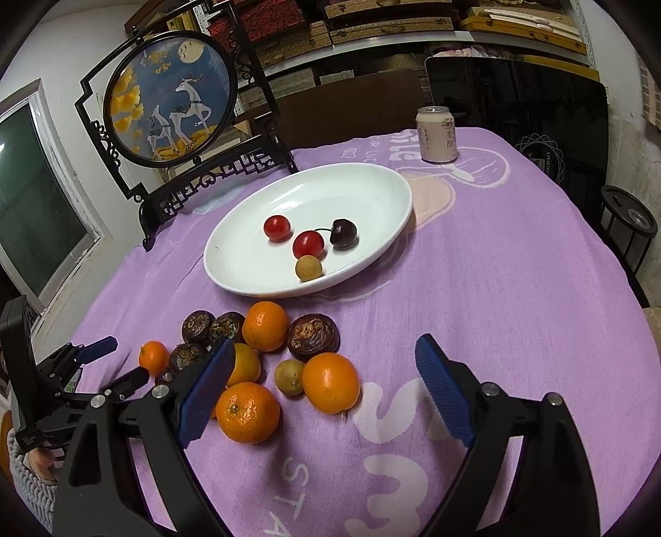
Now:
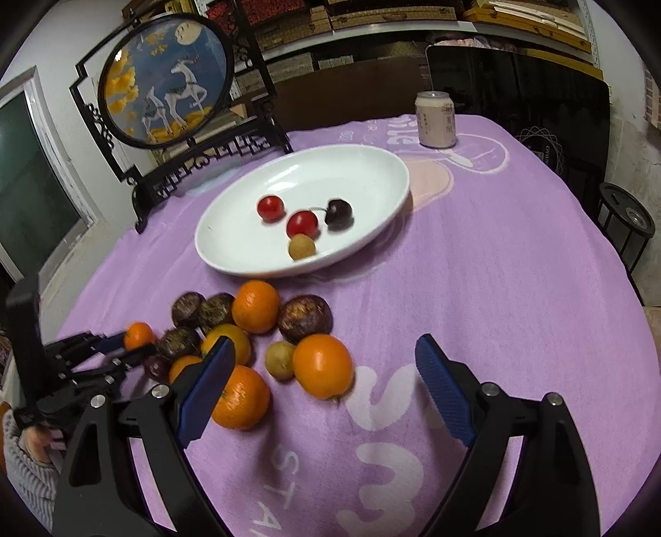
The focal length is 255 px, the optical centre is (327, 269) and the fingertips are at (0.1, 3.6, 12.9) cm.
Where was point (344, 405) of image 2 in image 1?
[351, 419]
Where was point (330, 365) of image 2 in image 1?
[338, 381]
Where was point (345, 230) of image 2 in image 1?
[350, 249]
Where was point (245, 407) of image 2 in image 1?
[255, 421]
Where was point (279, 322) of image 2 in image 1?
[287, 341]
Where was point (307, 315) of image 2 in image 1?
[315, 334]
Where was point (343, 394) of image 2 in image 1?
[351, 409]
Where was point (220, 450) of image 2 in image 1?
[232, 463]
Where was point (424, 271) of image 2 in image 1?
[427, 289]
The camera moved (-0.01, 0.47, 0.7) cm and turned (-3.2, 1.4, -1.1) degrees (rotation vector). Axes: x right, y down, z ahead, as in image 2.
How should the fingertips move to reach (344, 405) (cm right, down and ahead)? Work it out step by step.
Match in image 1: (351, 419)
Lens distortion: too large to triangulate
Estimated depth ≈ 14.3 cm
Right of the camera ≈ 1.0 cm
Down from the camera ≈ 8.4 cm
Offset = (right, down, depth) - fingertips = (1.0, 8.4, 14.3) - (0.1, 3.6, 12.9) = (0.9, 4.8, 1.4) cm
Between the fingers? no
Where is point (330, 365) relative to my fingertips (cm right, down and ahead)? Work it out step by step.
Match in image 1: (338, 381)
Lens distortion: small
Corrected for the turn = (338, 381) rotated by (3.2, -1.4, 1.1) degrees = (330, 364)
Disparity in y = 364 - 365 = -1 px, too small to triangulate
Estimated depth ≈ 13.7 cm
Right of the camera ≈ 0.2 cm
Down from the camera ≈ 5.4 cm
Offset = (right, down, depth) - fingertips = (0.2, 5.4, 13.7) - (0.1, 3.6, 12.9) = (0.1, 1.8, 0.8) cm
Between the fingers? no
